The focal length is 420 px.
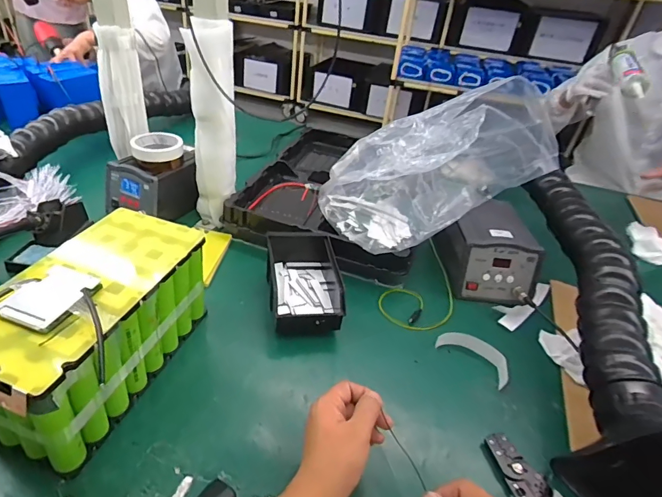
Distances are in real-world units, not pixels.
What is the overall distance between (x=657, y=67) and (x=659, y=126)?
16.2 centimetres

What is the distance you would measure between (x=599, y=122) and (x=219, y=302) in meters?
1.29

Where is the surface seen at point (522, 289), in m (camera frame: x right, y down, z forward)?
(0.310, 0.067, 0.718)

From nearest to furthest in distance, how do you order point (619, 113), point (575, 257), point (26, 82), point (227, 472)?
point (227, 472)
point (575, 257)
point (26, 82)
point (619, 113)

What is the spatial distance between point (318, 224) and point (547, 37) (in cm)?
206.0

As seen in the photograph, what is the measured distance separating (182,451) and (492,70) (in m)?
2.26

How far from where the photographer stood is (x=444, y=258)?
79.8 centimetres

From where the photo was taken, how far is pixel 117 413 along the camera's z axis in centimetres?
45.8

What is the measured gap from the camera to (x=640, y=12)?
1.98 meters

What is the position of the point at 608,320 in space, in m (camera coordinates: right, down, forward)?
(0.361, 0.094, 0.583)

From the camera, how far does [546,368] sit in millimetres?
638

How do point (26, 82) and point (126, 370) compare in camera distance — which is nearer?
point (126, 370)

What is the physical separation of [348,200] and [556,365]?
0.42m

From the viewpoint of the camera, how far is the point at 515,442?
1.731 ft

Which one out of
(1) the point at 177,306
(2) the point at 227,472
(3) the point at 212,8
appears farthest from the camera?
(3) the point at 212,8

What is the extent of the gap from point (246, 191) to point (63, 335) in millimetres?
479

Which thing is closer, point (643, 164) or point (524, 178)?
point (524, 178)

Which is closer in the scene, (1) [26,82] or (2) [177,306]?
(2) [177,306]

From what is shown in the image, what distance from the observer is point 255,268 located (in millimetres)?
721

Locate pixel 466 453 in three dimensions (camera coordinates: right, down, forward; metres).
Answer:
(0.157, 0.240, 0.510)

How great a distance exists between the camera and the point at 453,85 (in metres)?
2.07

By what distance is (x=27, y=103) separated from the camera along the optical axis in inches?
40.50

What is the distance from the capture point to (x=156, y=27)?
4.349ft
